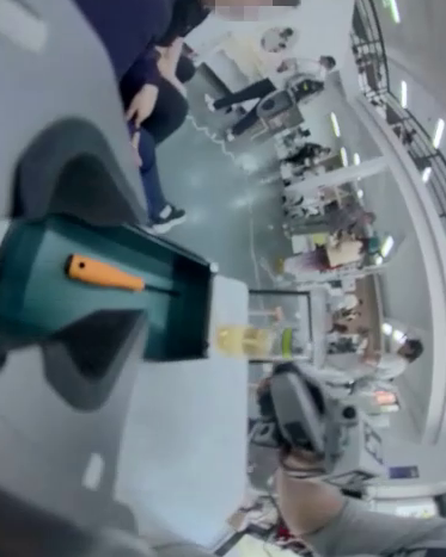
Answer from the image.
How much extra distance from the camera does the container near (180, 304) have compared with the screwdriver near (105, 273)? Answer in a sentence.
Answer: The camera's distance to the container near (180, 304) is greater than its distance to the screwdriver near (105, 273) by 97 mm.
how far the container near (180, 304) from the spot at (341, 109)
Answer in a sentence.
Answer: The Euclidean distance from the container near (180, 304) to the spot at (341, 109) measures 6736 mm.
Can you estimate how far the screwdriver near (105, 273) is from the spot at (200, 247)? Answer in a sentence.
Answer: As the crow flies, the spot at (200, 247) to the screwdriver near (105, 273) is 1262 mm.
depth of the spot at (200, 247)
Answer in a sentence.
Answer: From the viewpoint of this photo, the spot at (200, 247) is 1443 mm away.
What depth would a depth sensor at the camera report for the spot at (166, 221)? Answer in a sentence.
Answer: The depth of the spot at (166, 221) is 1026 mm.
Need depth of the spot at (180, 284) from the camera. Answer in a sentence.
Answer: Seen from the camera, the spot at (180, 284) lies at a depth of 310 mm.
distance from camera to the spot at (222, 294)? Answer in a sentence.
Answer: From where the picture was taken, the spot at (222, 294) is about 421 mm away.
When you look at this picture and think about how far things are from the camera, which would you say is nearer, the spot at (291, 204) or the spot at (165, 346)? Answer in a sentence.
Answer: The spot at (291, 204) and the spot at (165, 346) differ in depth, and the closer of them is the spot at (165, 346).
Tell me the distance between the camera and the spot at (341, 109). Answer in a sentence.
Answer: Looking through the camera, the spot at (341, 109) is about 3286 mm away.
